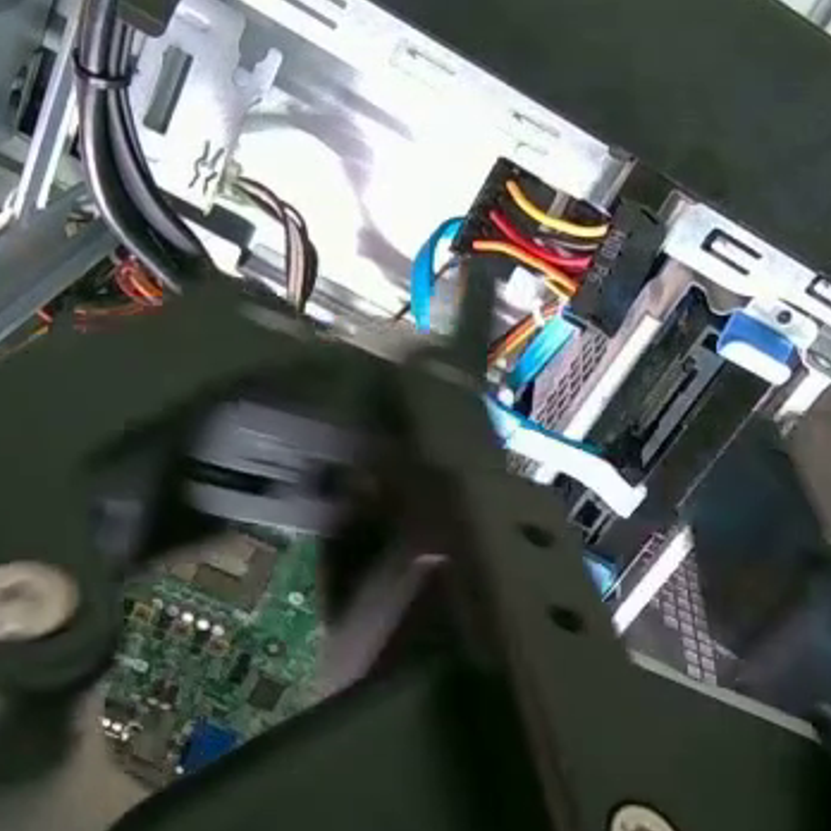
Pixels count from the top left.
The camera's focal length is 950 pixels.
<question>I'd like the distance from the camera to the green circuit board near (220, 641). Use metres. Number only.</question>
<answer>0.445</answer>
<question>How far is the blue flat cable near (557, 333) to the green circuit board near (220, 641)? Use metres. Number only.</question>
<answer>0.252</answer>
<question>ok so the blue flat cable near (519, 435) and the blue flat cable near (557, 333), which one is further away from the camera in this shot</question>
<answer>blue flat cable near (557, 333)</answer>
